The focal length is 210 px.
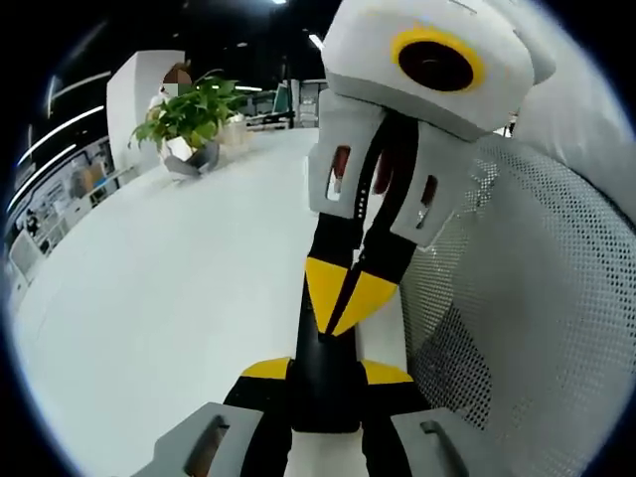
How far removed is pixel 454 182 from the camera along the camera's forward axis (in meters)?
0.087

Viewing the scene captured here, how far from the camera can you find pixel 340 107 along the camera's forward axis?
81 millimetres

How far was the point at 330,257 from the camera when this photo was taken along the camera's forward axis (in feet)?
0.349

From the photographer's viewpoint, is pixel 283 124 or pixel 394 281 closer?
pixel 394 281

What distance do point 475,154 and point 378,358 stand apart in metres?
0.137

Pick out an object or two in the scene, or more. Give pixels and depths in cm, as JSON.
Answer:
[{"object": "black remote", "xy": [324, 383], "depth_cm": 9.9}]

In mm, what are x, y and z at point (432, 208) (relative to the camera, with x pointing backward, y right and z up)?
(-94, 52, 23)

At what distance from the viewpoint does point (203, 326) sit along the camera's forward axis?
0.143m

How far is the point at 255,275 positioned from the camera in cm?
18.9

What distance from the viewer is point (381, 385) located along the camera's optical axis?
77 millimetres

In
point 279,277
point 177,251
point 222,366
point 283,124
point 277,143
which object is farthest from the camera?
point 283,124

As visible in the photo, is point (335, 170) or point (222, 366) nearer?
point (335, 170)

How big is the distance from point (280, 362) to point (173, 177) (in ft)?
1.835

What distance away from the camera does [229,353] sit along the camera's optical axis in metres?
0.127

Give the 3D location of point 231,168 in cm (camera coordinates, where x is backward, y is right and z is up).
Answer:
(-49.0, -26.4, 23.4)

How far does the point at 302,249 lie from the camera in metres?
0.218

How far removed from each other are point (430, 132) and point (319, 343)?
0.131 meters

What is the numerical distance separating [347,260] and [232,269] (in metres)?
0.138
